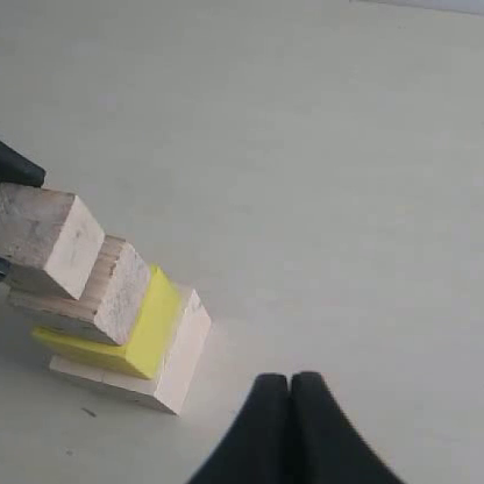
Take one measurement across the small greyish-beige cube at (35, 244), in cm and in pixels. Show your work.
Physical span ≈ 5.5 cm
Edges: (16, 288), (59, 191)
Apparent span = sqrt((59 - 16)^2 + (288 - 191)^2) = 106 px
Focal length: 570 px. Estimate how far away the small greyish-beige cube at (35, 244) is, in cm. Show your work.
Distance = focal length * physical span / apparent span = 570 * 5.5 / 106 = 29.6 cm
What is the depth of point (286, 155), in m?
0.552
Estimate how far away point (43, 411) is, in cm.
46.1
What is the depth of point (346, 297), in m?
0.487
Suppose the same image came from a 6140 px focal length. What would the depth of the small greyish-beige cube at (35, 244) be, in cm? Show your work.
Distance = focal length * physical span / apparent span = 6140 * 5.5 / 106 = 318.6 cm
